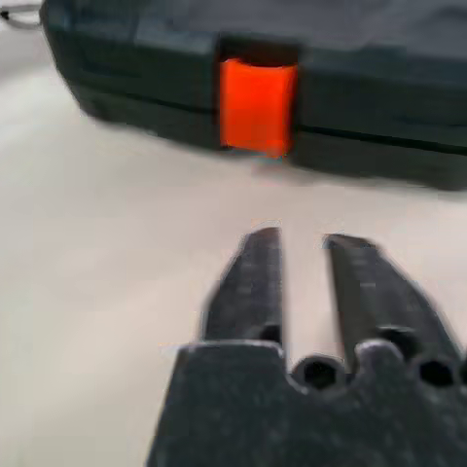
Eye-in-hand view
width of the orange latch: 30 mm
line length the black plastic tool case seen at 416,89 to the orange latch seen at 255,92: 63 mm
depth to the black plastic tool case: 147 mm
